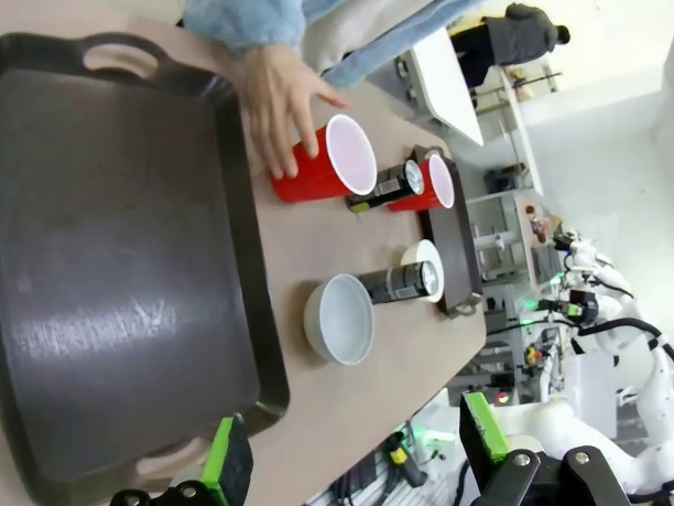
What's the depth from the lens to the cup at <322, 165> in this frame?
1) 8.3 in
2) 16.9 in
2)
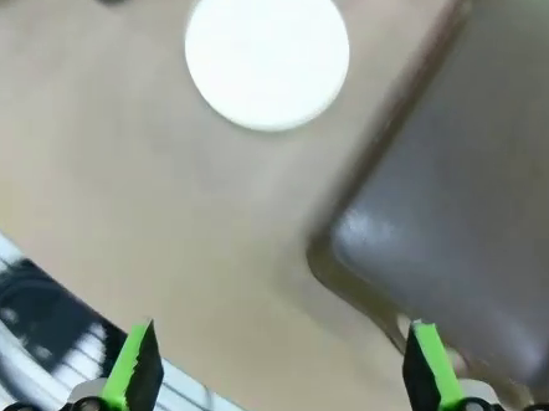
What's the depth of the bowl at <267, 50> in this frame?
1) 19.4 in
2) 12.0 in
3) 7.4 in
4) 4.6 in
2)
